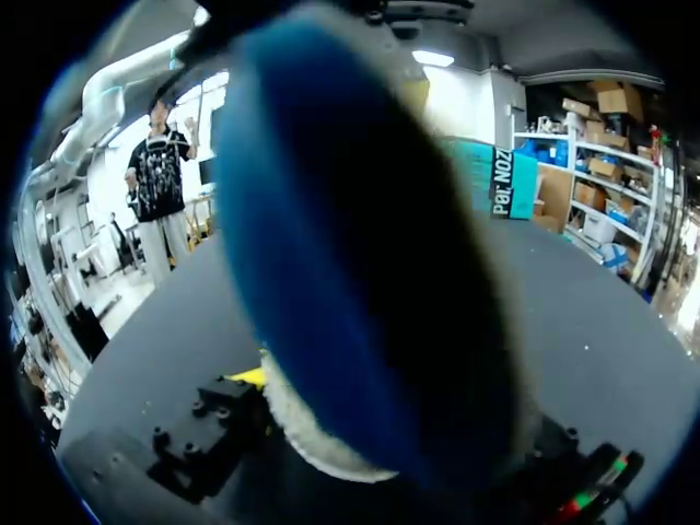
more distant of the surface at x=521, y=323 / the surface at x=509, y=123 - The surface at x=509, y=123.
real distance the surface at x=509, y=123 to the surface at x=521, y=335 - 426.7cm.
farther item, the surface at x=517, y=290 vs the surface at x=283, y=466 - The surface at x=517, y=290.
